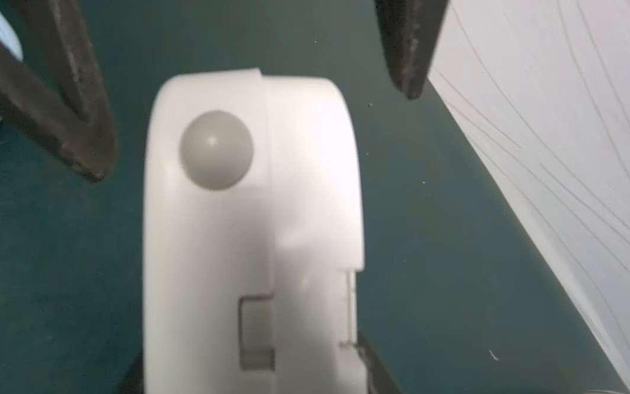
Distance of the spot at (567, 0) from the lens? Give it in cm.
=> Roughly 47.3 cm.
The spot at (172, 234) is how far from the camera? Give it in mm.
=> 69 mm.
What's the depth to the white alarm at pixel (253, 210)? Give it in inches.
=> I'd say 2.9 in.
